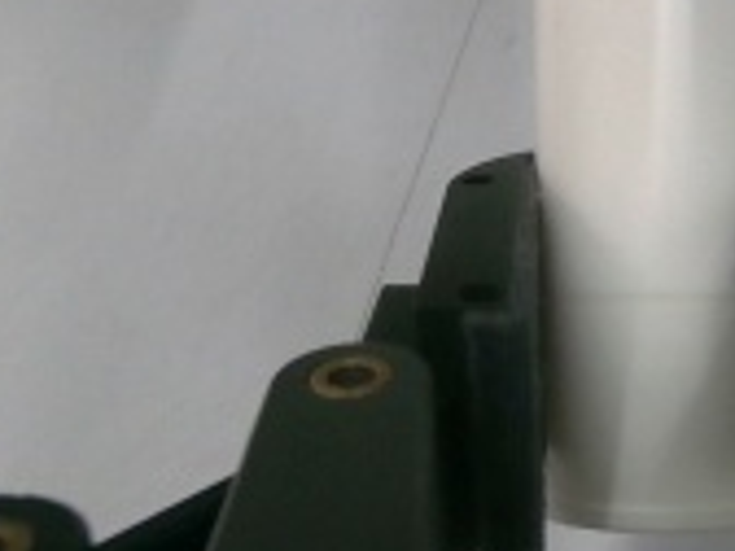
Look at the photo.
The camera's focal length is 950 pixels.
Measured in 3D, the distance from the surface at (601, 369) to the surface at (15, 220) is 13.9 centimeters.
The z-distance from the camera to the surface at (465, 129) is 17.7 centimeters.
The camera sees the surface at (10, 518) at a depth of 7.2 centimeters.
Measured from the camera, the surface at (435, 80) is 18.2 centimeters away.
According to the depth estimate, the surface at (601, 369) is 9.0 centimeters from the camera.
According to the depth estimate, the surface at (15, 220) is 19.8 centimeters from the camera.
